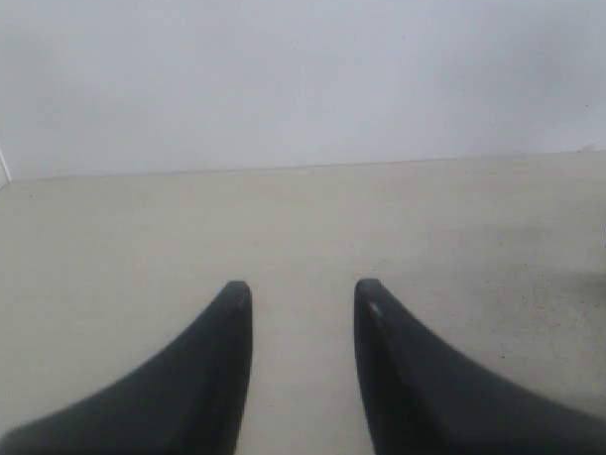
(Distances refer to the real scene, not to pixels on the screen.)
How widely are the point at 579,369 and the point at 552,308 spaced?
64 millimetres

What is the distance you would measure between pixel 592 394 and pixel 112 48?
59.4 centimetres

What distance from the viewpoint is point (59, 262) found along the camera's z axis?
50.4cm

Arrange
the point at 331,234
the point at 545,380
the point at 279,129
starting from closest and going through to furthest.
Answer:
the point at 545,380, the point at 331,234, the point at 279,129

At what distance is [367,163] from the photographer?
673mm

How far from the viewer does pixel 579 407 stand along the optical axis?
331 millimetres

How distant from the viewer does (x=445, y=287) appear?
0.438 meters

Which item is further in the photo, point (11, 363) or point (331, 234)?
point (331, 234)

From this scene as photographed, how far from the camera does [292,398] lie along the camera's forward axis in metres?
0.345

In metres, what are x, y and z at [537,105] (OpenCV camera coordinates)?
(0.304, -0.159, 0.631)

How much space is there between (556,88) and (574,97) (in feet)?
0.093

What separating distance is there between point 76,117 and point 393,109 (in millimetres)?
409

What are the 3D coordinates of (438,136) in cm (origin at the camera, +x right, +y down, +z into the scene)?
(18.3, -12.3, 65.2)

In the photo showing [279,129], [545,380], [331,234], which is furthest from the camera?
[279,129]

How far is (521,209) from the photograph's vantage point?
55.0 centimetres

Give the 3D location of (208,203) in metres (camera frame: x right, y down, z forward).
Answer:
(-0.115, -0.029, 0.594)

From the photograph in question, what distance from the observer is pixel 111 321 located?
0.423 meters

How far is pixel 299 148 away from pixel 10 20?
37.6 cm

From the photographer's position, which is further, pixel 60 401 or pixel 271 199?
pixel 271 199

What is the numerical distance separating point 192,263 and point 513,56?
45.8cm

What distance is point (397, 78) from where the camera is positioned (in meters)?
0.611

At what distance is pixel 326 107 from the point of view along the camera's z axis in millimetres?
629

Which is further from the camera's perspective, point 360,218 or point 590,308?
point 360,218
